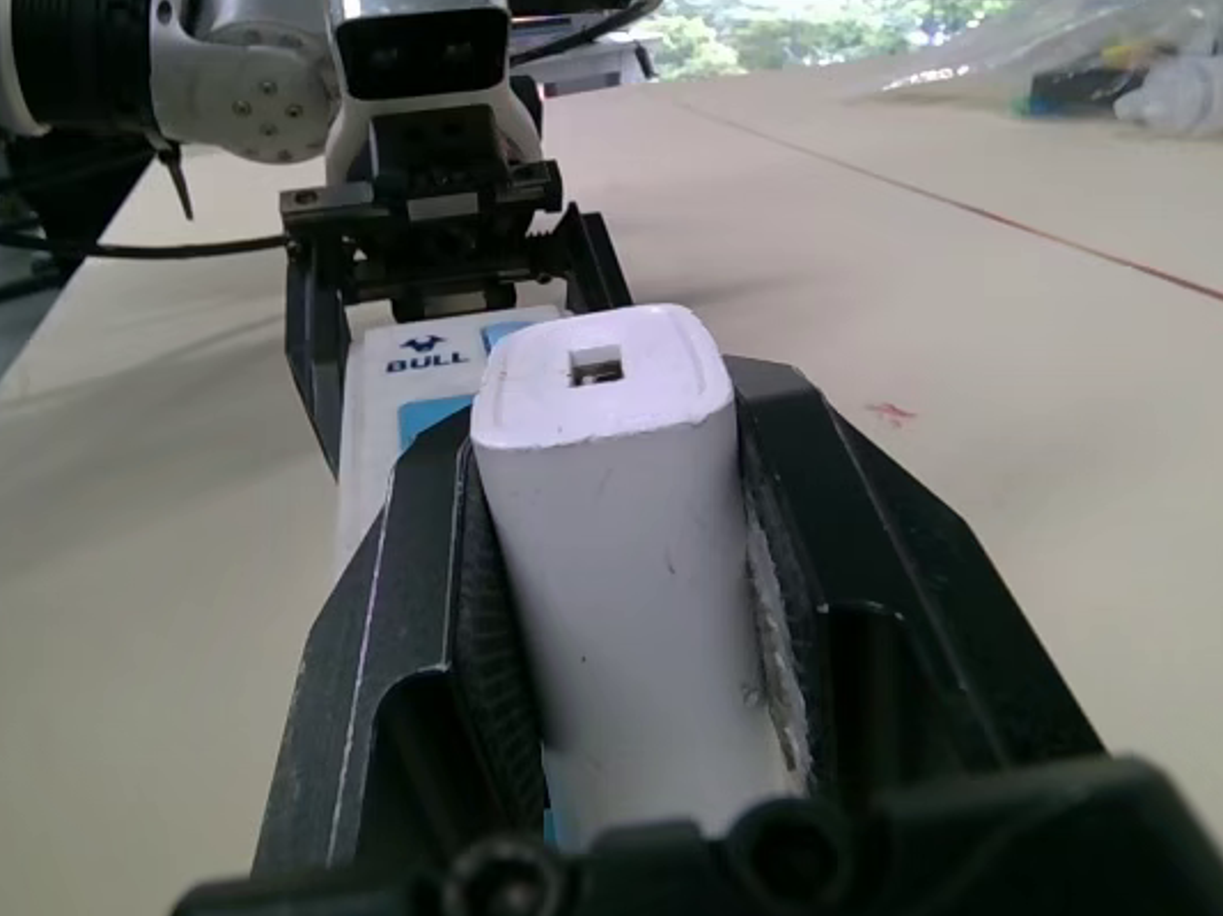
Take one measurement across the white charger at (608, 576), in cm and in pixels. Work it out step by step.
Real size ≈ 2.0 cm
Opposite edges: (512, 592), (747, 555)
Size in pixels = √((747 - 512)² + (592 - 555)²) = 238 px
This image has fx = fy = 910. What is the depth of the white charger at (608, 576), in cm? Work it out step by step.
Distance = focal length × real size / size in pixels = 910 × 2.0 / 238 = 7.6 cm
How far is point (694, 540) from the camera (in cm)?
7.4
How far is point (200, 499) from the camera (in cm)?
24.1
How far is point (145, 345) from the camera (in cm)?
34.0
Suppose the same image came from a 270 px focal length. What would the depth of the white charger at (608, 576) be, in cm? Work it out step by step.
Distance = focal length × real size / size in pixels = 270 × 2.0 / 238 = 2.3 cm
